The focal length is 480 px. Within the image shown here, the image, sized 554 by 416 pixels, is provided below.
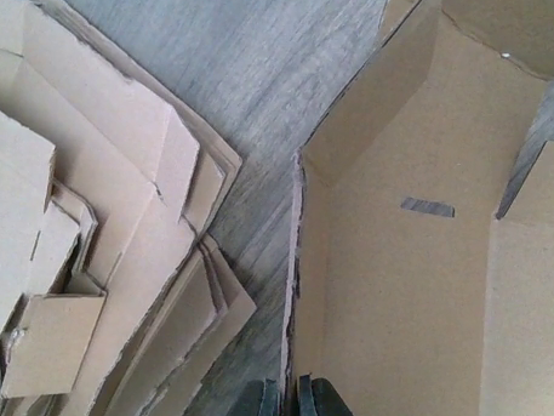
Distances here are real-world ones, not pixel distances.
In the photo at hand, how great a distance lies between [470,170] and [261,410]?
0.528 ft

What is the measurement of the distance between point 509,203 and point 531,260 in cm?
2.8

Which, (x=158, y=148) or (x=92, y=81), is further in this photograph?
(x=92, y=81)

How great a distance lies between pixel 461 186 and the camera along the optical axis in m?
0.20

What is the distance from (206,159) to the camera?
0.30 meters

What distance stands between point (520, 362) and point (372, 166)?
109 mm

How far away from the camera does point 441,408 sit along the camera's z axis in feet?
0.63

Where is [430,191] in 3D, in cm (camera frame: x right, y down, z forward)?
(6.2, -0.7, 19.1)

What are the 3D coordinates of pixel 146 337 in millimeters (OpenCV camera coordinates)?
(-91, 90, 326)

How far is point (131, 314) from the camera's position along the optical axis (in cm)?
34.0

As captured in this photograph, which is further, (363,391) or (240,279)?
(240,279)

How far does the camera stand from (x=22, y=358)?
12.99 inches

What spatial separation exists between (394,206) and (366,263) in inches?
1.00

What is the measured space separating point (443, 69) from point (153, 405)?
23.3 centimetres

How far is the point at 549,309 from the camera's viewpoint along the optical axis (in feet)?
0.64

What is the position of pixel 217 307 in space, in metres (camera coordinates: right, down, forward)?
(-0.034, 0.057, 0.269)

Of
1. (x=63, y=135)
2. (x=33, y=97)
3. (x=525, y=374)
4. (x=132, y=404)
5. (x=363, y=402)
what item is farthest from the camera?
(x=33, y=97)

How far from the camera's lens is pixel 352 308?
16.6 centimetres

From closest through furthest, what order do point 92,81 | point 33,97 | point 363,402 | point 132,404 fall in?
point 363,402 < point 132,404 < point 92,81 < point 33,97

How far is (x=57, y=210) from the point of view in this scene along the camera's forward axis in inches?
15.59

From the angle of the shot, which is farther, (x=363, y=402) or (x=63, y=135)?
(x=63, y=135)

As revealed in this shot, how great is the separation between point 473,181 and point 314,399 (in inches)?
6.09

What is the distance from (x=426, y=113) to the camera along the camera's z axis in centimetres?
17.6
